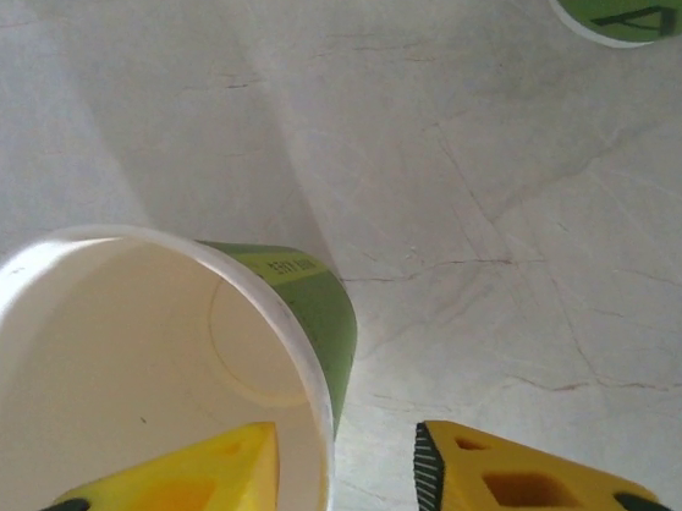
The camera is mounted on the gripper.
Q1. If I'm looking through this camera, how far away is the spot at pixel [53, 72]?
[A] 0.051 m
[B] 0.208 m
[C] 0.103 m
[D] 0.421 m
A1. [B] 0.208 m

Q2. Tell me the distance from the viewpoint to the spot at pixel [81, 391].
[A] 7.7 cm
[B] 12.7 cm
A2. [B] 12.7 cm

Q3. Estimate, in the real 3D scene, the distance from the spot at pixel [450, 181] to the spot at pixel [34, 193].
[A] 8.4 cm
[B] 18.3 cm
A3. [B] 18.3 cm

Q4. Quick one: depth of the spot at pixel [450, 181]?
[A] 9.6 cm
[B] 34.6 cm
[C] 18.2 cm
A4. [C] 18.2 cm

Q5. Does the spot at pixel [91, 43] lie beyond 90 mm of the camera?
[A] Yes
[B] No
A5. [A] Yes

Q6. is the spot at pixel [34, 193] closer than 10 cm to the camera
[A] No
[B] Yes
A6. [A] No

